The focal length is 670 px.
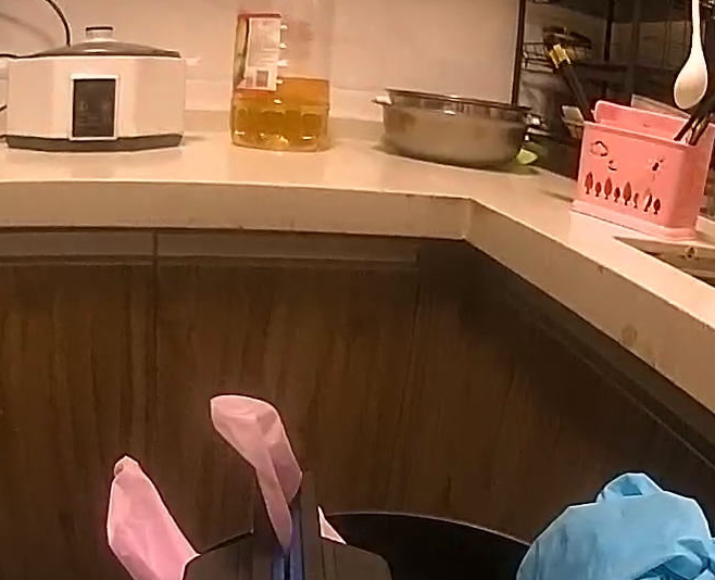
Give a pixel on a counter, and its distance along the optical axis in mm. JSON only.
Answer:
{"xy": [72, 178], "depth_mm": 623}

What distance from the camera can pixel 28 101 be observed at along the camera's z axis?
2.704 feet

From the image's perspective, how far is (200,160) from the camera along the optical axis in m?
0.794

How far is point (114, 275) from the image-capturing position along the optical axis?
0.677m

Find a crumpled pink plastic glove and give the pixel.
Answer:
(254, 449)

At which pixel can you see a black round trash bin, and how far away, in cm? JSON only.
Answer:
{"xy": [442, 549], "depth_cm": 30.4}

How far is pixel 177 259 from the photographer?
691mm

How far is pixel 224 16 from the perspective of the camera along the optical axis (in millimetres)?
1124

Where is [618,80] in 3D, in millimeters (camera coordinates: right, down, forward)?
(440, -350, 1025)

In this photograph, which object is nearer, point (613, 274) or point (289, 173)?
point (613, 274)

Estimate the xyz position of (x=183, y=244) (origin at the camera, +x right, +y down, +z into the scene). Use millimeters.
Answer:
(-182, -49, 688)

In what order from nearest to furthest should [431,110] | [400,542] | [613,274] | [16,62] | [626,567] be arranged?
1. [626,567]
2. [400,542]
3. [613,274]
4. [16,62]
5. [431,110]

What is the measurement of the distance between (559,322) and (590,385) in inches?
2.88

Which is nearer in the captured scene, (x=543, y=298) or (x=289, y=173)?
(x=543, y=298)

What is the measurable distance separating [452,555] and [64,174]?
1.808 feet

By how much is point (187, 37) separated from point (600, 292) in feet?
2.986

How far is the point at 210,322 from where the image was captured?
72.2cm

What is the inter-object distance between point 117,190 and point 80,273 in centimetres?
10.1

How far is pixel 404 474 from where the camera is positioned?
2.805 feet

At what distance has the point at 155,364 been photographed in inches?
28.29
